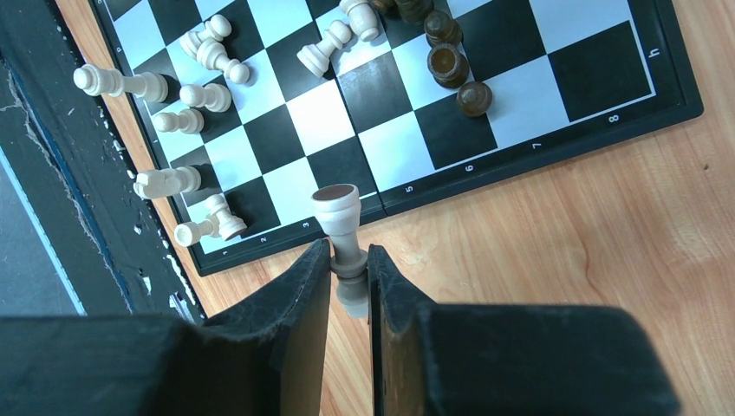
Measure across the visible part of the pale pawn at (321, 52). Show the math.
Actual span ~ 2.8 cm
Edges: (307, 67), (347, 27)
Apparent span = sqrt((347 - 307)**2 + (67 - 27)**2) = 57 px
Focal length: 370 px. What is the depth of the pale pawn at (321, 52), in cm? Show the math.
Depth = focal length * actual span / apparent span = 370 * 2.8 / 57 = 18.2 cm
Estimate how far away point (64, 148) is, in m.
0.296
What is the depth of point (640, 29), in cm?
15.0
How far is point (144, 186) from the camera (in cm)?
20.2
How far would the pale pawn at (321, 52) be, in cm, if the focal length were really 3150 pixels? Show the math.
Depth = focal length * actual span / apparent span = 3150 * 2.8 / 57 = 154.7 cm
